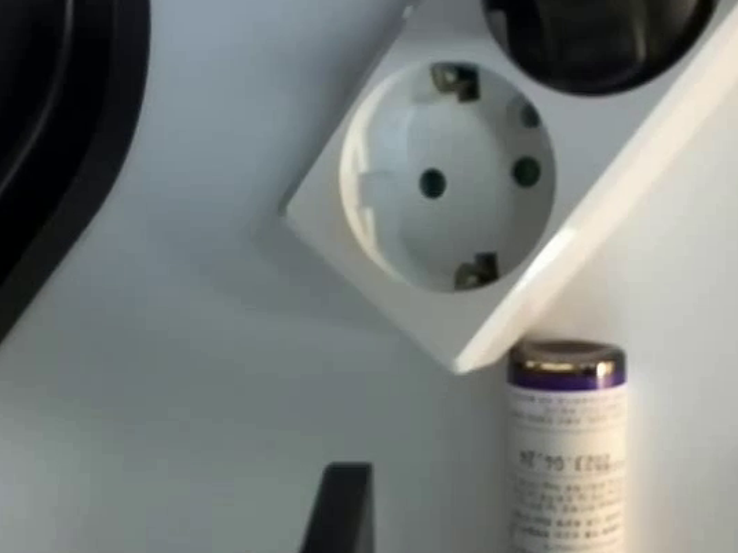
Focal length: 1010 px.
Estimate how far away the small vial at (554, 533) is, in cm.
20.6
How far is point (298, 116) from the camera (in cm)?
22.3
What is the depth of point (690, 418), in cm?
20.5
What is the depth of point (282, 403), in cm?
23.8
